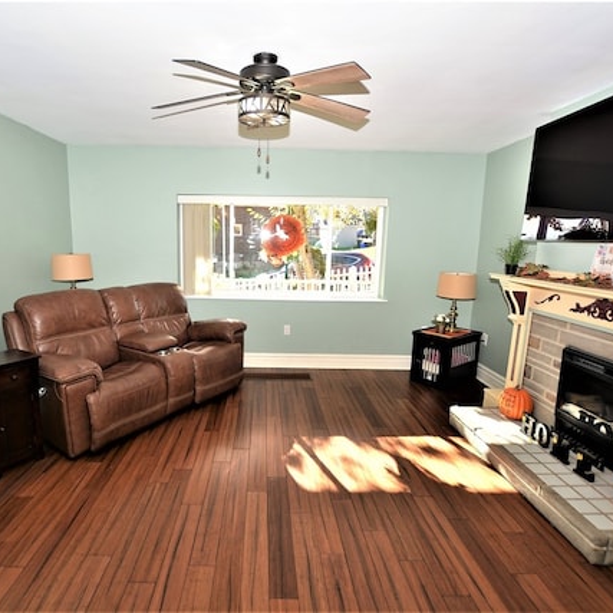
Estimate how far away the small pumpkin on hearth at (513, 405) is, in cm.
304.7
